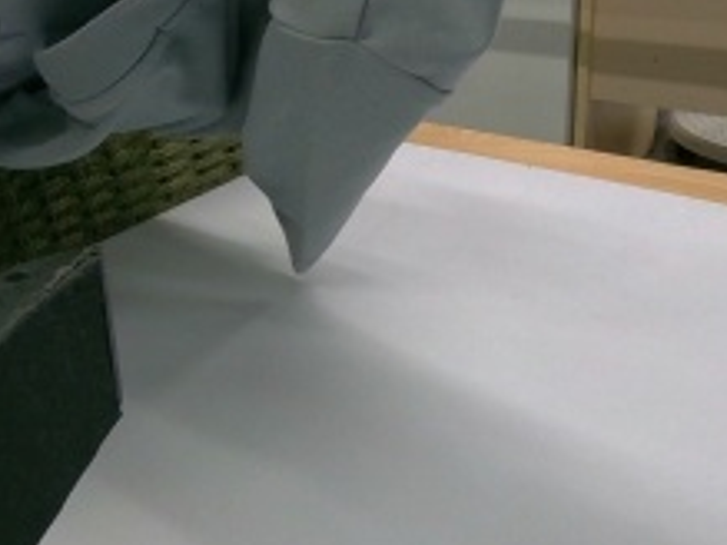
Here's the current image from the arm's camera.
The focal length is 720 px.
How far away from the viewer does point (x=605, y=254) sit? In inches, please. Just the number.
15
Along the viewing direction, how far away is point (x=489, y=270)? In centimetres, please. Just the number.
37
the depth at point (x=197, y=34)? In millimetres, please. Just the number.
289
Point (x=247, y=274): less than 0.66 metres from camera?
Yes
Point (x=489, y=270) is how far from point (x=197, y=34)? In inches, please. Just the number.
7
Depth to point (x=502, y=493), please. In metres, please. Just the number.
0.24
